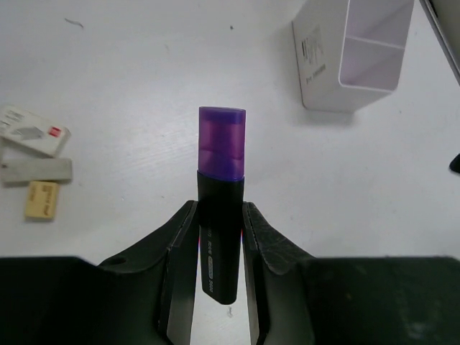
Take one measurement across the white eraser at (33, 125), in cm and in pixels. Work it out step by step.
Actual size ≈ 3.0 cm
Opposite edges: (25, 146), (38, 115)
Size in pixels = √((38 - 25)² + (146 - 115)²) = 34 px
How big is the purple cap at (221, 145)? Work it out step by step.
Actual size ≈ 3.2 cm
Opposite edges: (221, 179), (222, 108)
Size in pixels = √((222 - 221)² + (179 - 108)²) = 71 px
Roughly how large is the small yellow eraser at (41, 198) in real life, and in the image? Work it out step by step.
Actual size ≈ 3.2 cm
Opposite edges: (38, 218), (44, 182)
Size in pixels = √((44 - 38)² + (218 - 182)²) = 36 px
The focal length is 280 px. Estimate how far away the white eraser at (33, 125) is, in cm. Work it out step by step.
Depth = focal length × actual size / size in pixels = 280 × 3.0 / 34 = 24.7 cm
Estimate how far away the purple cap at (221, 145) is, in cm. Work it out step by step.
Depth = focal length × actual size / size in pixels = 280 × 3.2 / 71 = 12.6 cm
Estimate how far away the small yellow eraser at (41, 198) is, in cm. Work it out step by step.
Depth = focal length × actual size / size in pixels = 280 × 3.2 / 36 = 24.9 cm
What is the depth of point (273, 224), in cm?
33.5
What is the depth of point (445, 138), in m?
0.477
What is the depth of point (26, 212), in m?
0.243
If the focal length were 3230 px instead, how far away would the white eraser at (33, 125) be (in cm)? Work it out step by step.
Depth = focal length × actual size / size in pixels = 3230 × 3.0 / 34 = 285.0 cm
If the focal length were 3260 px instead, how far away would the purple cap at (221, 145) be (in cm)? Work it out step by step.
Depth = focal length × actual size / size in pixels = 3260 × 3.2 / 71 = 146.9 cm
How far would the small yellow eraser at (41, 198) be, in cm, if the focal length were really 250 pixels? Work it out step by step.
Depth = focal length × actual size / size in pixels = 250 × 3.2 / 36 = 22.2 cm
